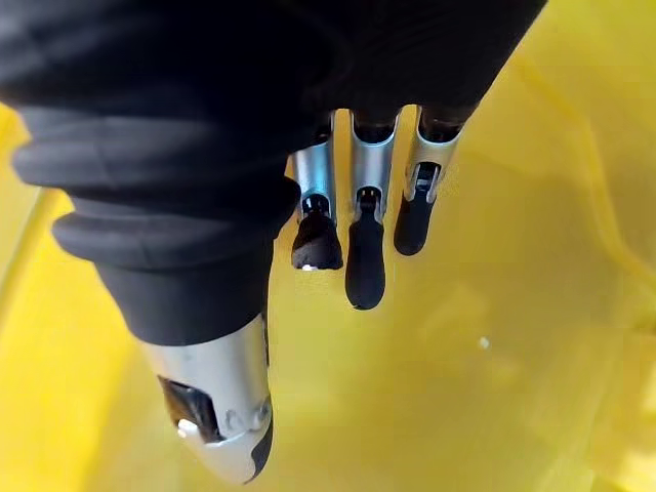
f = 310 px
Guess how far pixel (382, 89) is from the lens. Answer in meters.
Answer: Approximately 0.070 meters.
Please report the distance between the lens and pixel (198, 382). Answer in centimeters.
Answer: About 6.2 centimeters from the camera.
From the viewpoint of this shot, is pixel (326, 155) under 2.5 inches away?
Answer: No.
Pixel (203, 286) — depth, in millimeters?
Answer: Close to 54 millimeters.
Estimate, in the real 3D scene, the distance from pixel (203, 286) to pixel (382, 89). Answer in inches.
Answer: They're about 2.3 inches apart.
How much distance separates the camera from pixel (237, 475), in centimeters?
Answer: 8.0 centimeters, roughly.
